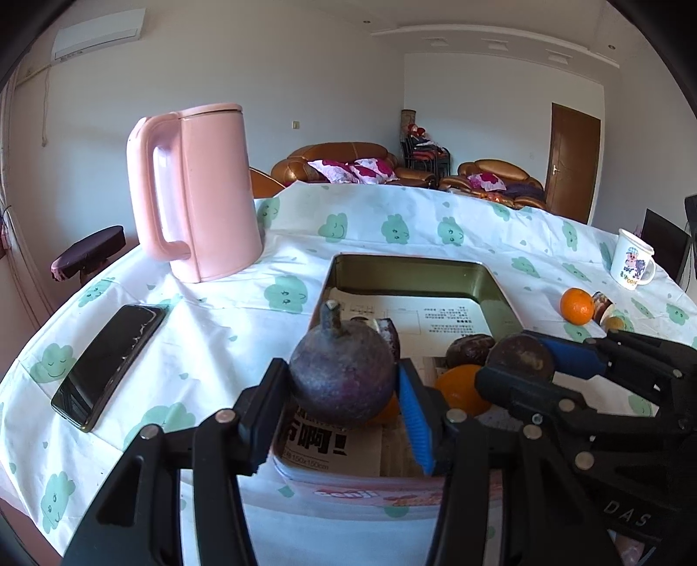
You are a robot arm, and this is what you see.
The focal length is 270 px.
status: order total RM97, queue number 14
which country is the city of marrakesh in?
morocco
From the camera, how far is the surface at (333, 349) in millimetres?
102
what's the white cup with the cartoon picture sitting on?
it's on the table, on top of the white patterned tablecloth.
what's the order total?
the order total is RM97.
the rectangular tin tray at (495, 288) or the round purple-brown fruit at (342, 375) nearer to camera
round purple-brown fruit
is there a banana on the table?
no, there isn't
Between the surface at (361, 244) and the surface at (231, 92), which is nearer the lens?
surface at (361, 244)
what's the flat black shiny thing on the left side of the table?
it's a smartphone lying on the tablecloth.
